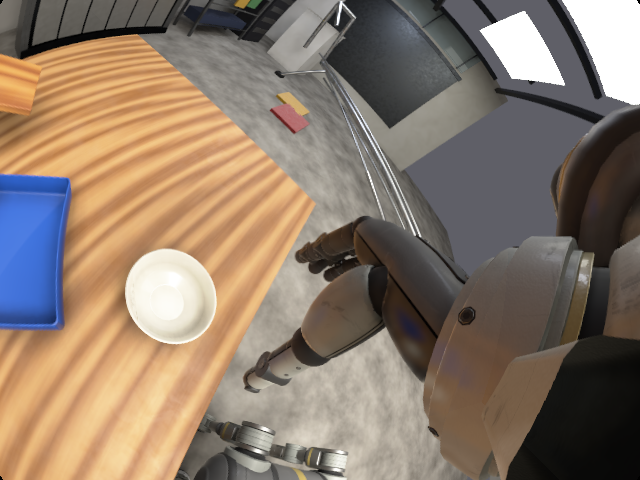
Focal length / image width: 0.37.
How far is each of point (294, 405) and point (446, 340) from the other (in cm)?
138.9

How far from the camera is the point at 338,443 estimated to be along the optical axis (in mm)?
1122

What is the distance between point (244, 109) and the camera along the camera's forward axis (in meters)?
2.034

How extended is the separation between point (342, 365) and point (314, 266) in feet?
5.088

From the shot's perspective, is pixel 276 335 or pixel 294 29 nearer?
pixel 276 335

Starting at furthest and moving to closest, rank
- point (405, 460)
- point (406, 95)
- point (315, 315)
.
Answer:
1. point (406, 95)
2. point (405, 460)
3. point (315, 315)

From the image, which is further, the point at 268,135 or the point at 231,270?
the point at 268,135

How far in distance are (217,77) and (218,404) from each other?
2776mm

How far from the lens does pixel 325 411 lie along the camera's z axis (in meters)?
1.200

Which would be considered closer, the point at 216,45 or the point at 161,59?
the point at 161,59

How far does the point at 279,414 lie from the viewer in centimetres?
101.2

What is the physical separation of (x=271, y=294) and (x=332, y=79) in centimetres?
337.1

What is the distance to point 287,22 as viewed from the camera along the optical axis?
3753 mm

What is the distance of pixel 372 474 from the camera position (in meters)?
1.113

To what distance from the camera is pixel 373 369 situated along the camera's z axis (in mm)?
1670

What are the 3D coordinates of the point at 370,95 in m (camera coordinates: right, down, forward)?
(1.110, -3.177, 4.530)

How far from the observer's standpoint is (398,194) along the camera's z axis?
2.922m

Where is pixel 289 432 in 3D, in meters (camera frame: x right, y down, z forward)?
(-0.163, 1.028, 0.984)

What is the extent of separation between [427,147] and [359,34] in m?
2.999

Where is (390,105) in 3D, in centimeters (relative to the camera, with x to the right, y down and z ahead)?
(155.3, -296.2, 454.9)

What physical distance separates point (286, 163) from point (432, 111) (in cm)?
417.0

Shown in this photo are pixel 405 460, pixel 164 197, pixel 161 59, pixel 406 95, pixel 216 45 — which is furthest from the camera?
pixel 406 95

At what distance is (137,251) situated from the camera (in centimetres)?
30.7
